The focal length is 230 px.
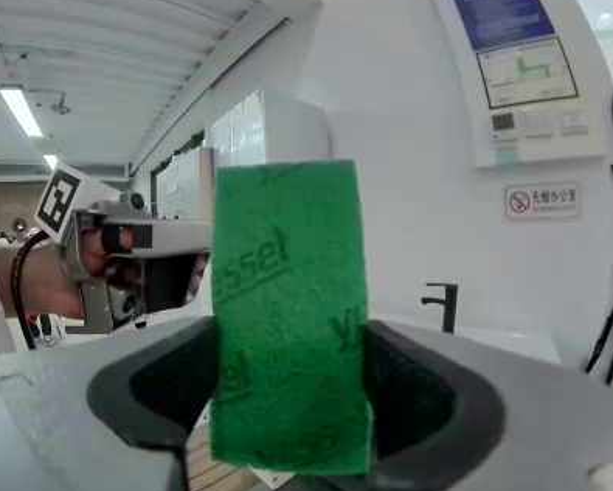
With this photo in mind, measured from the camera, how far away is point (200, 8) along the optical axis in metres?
1.035

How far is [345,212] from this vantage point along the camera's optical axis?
103 millimetres

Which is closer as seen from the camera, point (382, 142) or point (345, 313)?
point (345, 313)

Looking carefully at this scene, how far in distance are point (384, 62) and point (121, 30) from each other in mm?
1919

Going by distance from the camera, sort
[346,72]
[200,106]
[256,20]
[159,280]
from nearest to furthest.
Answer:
[159,280] < [346,72] < [256,20] < [200,106]

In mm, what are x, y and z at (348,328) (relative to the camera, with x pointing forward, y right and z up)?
(105, 19, -37)

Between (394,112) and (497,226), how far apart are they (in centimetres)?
56.7

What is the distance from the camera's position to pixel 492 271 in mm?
696

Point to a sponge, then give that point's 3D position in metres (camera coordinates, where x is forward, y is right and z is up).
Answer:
(287, 302), at (0.103, -0.008, -0.025)

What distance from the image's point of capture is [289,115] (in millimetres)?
873

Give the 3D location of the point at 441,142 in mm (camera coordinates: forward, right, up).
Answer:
(727, 492, 351)

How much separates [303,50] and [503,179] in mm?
1174

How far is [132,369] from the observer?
57mm

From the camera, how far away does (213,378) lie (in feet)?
0.337

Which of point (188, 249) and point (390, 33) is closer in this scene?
point (188, 249)

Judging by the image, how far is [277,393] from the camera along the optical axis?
0.105 meters

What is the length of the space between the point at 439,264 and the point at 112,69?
2810mm

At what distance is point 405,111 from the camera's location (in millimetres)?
783
